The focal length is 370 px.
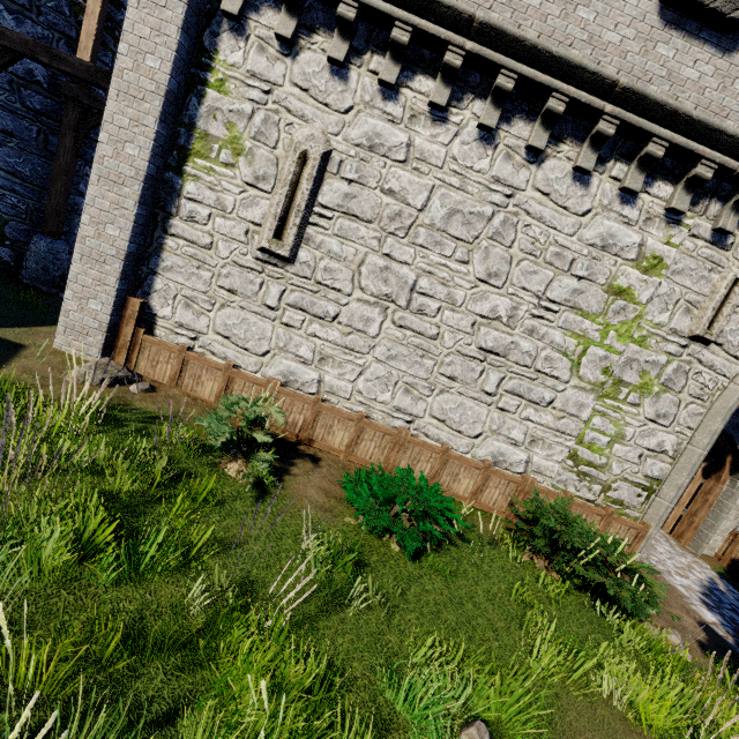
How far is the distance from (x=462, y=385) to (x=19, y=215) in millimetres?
13364

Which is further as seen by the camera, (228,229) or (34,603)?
(228,229)

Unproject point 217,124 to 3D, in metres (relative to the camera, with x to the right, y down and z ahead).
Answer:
(-2.91, -4.70, 7.07)

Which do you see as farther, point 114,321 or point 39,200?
point 39,200

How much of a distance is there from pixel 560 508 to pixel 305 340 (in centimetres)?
605

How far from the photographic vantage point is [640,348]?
25.4 feet

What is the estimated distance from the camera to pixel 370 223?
738 centimetres

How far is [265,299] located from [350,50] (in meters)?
4.86

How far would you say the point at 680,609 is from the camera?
7629mm

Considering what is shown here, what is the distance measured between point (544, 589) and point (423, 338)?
5.07 meters

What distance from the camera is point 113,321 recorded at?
749 centimetres

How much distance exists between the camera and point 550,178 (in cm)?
715

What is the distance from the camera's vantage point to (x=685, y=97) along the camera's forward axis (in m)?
6.39

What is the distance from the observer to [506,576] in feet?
20.9

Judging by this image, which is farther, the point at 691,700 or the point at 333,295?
the point at 333,295

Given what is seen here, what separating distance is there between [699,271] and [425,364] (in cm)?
574

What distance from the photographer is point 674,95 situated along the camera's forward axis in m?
6.39

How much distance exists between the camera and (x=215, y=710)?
120 inches

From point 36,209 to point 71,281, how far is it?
617cm

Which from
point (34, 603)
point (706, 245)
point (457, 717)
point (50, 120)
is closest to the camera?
point (34, 603)

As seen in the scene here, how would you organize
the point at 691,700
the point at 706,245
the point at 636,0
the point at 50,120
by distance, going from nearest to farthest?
the point at 691,700 < the point at 636,0 < the point at 706,245 < the point at 50,120

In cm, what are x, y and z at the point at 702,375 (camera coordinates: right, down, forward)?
(706, 13, 783)

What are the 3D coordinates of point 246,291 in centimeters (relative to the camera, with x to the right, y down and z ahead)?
(-256, -162, 770)
